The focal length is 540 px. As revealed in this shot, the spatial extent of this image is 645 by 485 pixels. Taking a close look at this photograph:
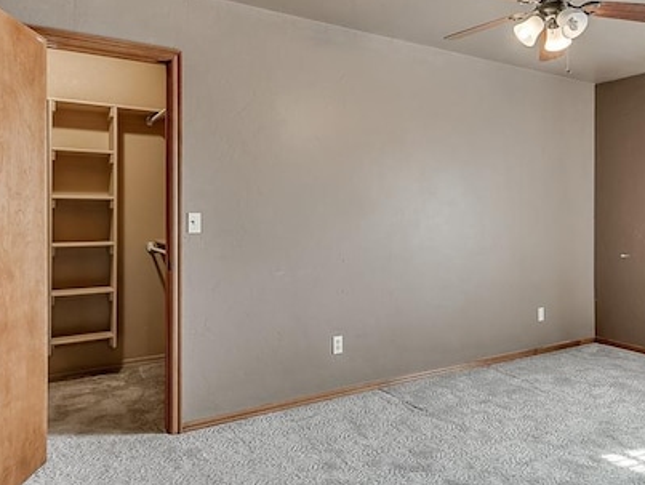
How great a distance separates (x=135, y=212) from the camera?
4401 mm

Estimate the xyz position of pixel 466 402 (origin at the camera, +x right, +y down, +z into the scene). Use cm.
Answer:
(92, 101, 345)

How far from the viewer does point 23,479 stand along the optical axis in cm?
257

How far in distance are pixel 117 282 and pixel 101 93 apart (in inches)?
57.3

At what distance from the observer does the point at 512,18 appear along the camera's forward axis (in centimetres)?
236

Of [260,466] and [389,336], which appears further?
[389,336]

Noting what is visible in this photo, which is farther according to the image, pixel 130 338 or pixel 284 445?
pixel 130 338

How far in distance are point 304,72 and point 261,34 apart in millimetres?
354

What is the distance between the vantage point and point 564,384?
3.74 m

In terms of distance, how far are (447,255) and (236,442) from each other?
6.65 ft

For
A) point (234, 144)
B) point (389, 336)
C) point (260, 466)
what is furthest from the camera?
point (389, 336)

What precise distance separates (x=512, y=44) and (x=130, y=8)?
8.36 ft

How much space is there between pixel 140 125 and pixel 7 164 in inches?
80.2

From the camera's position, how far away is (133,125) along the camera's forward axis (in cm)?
433

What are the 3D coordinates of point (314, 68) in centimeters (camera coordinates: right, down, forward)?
(-5, -113, 340)

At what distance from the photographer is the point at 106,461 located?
2.77 meters

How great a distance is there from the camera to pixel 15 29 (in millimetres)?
2423

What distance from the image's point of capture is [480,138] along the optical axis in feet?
13.7

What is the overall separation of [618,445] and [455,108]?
2.49 meters

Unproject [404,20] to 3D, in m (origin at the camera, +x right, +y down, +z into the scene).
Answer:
(0.52, -1.42, 3.31)

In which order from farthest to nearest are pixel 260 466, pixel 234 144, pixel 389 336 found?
pixel 389 336
pixel 234 144
pixel 260 466

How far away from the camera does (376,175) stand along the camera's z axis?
12.2 ft

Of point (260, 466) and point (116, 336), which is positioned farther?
point (116, 336)
